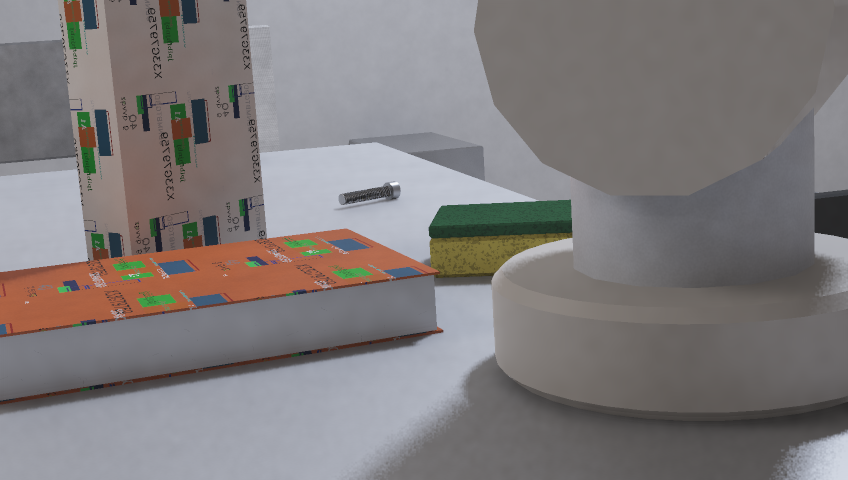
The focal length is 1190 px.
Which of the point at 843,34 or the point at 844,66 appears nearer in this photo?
the point at 843,34

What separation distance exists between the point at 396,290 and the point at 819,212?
1.587 m

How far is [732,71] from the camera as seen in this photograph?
13.28 inches

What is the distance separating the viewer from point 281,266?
0.497 m

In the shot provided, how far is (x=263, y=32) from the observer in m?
2.269

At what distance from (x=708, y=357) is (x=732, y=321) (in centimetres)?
1.3

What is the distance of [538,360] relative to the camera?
378mm

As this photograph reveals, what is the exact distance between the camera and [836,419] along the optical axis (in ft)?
1.145

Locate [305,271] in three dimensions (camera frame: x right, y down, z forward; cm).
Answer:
(-4.8, 1.3, 48.4)

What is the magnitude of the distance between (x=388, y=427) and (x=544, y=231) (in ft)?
0.703

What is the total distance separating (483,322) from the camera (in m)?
0.484

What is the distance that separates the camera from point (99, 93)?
54.5 cm

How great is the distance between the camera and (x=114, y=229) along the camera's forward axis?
557 mm

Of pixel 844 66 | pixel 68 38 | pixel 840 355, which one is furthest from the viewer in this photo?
pixel 68 38

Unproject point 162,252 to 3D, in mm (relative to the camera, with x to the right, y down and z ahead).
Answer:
(-121, 6, 546)

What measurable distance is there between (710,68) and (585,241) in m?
0.081

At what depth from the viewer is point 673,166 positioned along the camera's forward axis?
0.350 m

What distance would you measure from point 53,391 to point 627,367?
0.671 ft

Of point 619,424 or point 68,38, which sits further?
point 68,38

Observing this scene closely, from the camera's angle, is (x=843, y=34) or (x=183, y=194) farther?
(x=183, y=194)

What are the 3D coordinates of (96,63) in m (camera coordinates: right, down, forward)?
(-0.150, -0.081, 0.542)

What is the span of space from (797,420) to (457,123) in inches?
163.90

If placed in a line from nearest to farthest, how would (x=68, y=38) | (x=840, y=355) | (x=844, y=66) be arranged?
(x=840, y=355) < (x=844, y=66) < (x=68, y=38)
